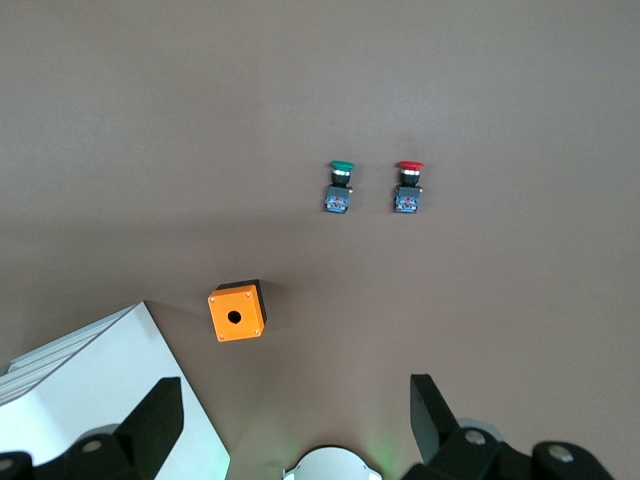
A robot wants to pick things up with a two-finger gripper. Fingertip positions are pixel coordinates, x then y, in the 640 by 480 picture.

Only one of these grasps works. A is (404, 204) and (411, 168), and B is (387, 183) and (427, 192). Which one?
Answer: B

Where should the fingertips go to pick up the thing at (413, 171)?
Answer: [[390, 183], [425, 189]]

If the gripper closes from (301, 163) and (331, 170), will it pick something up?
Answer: No

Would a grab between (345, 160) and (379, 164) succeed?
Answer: No

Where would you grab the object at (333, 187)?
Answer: [[323, 184], [356, 189]]

